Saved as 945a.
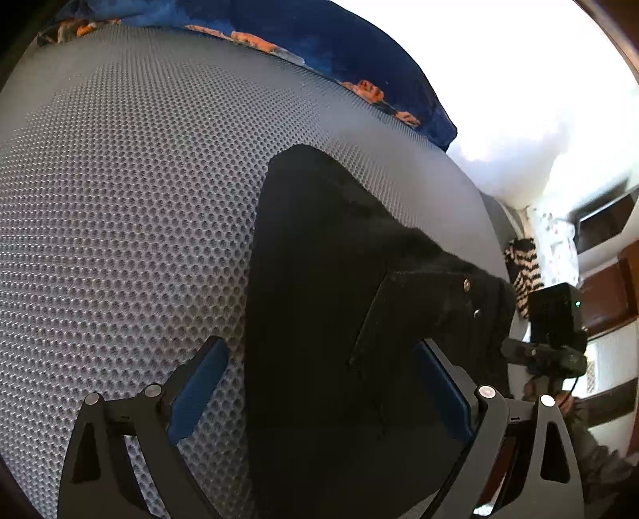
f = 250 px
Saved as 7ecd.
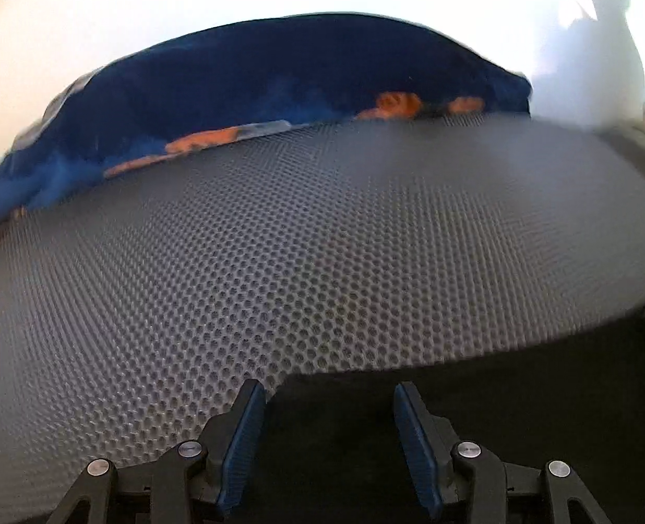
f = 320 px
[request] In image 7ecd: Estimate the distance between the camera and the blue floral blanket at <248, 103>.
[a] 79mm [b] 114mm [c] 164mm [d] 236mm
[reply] [d]
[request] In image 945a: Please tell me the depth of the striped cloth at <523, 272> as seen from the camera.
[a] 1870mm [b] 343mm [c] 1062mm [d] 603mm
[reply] [d]
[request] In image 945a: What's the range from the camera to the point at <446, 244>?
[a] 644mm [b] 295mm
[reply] [b]
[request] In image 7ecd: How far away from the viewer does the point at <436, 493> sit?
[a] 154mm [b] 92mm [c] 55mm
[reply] [c]
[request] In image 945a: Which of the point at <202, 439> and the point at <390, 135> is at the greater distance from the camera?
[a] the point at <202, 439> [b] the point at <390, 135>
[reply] [b]
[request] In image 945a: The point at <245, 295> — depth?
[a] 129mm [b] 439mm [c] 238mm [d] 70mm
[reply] [a]
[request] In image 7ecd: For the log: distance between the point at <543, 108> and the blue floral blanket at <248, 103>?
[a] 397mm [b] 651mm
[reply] [a]
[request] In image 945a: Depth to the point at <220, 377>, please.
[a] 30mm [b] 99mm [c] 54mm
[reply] [b]
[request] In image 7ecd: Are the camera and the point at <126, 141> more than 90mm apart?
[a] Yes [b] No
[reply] [a]
